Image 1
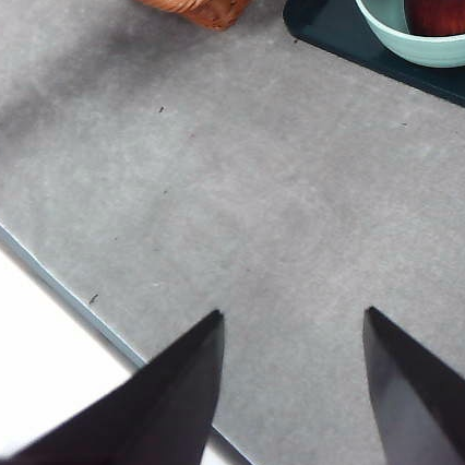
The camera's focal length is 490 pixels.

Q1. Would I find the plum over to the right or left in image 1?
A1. right

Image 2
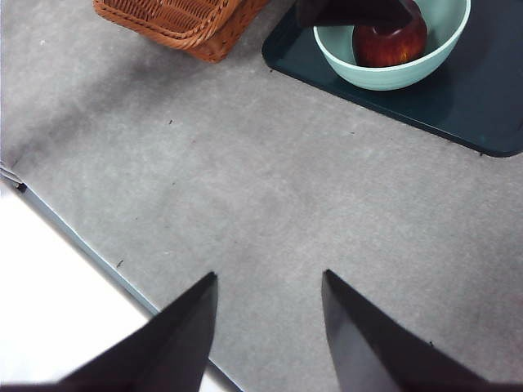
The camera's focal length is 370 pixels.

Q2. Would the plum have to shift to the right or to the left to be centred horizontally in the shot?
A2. left

